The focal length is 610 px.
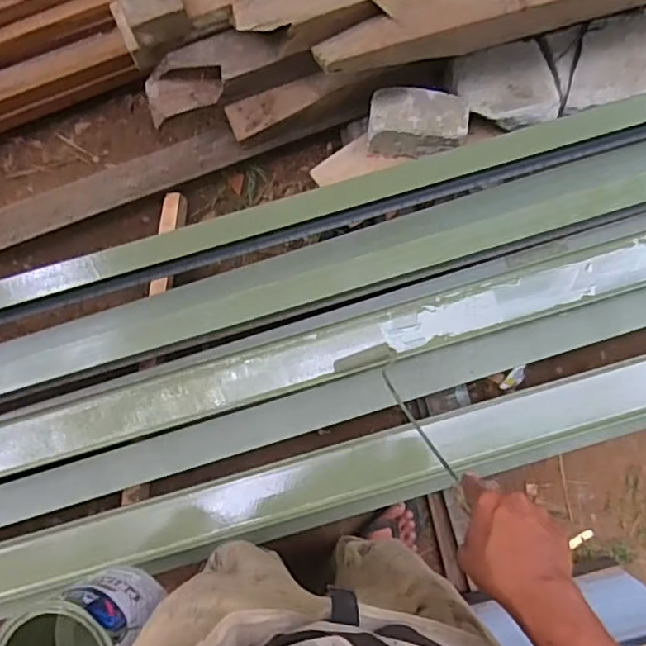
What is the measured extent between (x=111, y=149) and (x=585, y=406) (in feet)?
3.924

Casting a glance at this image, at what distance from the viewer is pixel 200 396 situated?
3.641 feet

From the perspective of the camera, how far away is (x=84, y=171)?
1494 millimetres

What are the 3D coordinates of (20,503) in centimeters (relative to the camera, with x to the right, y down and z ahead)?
(-61.2, 36.5, 123.5)

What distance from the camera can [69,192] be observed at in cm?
135.5

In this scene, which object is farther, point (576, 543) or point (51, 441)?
point (576, 543)

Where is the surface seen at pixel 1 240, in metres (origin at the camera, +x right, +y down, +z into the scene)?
(-0.712, -0.182, 1.352)

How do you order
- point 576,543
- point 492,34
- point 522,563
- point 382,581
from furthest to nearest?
point 576,543, point 492,34, point 382,581, point 522,563

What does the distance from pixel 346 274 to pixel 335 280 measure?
2.2 centimetres

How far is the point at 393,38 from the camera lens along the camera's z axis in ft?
3.311

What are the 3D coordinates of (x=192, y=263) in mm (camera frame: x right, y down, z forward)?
(-249, -113, 1168)

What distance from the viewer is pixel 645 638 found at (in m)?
1.167

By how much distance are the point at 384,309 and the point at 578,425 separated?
0.387 meters

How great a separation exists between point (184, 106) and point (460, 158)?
560 millimetres

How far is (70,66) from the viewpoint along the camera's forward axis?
4.560 feet

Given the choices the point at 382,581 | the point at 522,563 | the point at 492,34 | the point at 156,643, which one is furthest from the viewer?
the point at 492,34

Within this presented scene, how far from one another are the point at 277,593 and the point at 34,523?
85.2cm

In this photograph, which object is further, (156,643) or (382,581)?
(382,581)

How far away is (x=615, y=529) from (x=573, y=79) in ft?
3.105

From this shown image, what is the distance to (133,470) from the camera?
1235mm

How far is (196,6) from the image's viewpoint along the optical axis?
1102mm

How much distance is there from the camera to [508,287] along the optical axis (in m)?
1.097
